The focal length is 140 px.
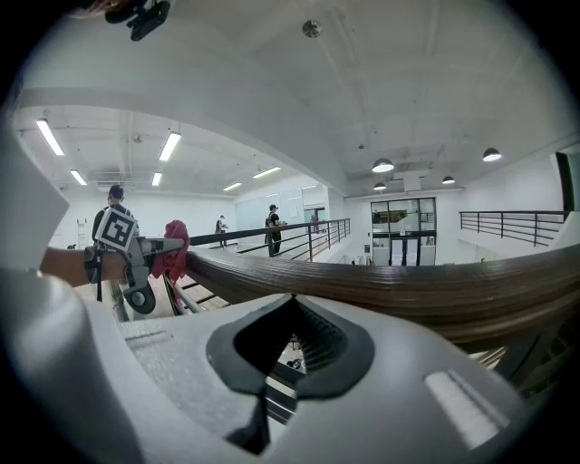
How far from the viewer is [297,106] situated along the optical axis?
230.4 cm

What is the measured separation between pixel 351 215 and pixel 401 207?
2.710 m

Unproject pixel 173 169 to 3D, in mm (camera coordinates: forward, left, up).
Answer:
(4219, 4936, 2341)

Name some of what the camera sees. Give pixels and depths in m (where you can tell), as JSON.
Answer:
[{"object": "cloth", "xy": [173, 258], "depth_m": 0.255}, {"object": "handrail", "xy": [408, 288]}]

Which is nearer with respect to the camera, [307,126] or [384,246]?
[307,126]

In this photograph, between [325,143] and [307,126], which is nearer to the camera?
[307,126]

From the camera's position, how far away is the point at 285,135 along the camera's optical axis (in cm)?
199.2

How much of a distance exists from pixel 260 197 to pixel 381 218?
6273mm

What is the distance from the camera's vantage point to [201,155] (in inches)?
150.91

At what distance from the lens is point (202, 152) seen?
3678mm

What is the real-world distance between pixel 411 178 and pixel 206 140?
7087 millimetres

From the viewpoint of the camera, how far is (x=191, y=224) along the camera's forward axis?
212.12 inches

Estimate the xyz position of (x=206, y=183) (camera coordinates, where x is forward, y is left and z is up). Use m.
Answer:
(5.678, 4.244, 2.101)

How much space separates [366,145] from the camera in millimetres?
3896

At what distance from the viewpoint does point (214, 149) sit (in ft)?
12.225

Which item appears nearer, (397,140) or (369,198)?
(397,140)

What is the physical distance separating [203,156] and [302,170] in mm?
3749

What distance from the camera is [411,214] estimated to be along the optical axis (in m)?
5.709
